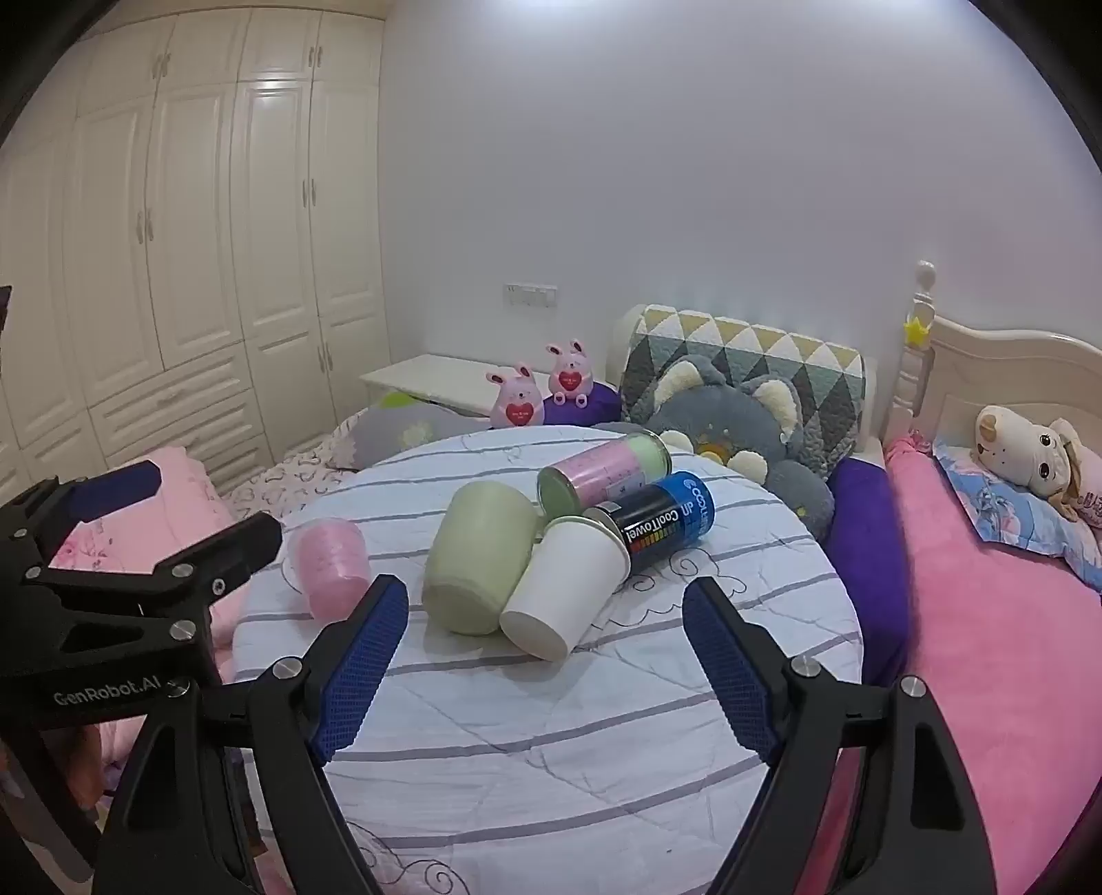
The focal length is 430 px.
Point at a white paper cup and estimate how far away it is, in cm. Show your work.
Location: (579, 560)
Edge pixels: (530, 654), (601, 525)
Apparent size = sqrt((601 - 530)^2 + (654 - 525)^2) = 147 px
True size ≈ 10.4 cm
Depth = focal length * true size / apparent size = 430 * 10.4 / 147 = 30.4 cm
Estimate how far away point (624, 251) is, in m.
1.21
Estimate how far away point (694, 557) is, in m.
0.36
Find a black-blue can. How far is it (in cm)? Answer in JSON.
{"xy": [663, 517], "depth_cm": 33.5}
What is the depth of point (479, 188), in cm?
138.6
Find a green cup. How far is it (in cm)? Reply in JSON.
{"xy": [480, 554], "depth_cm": 28.8}
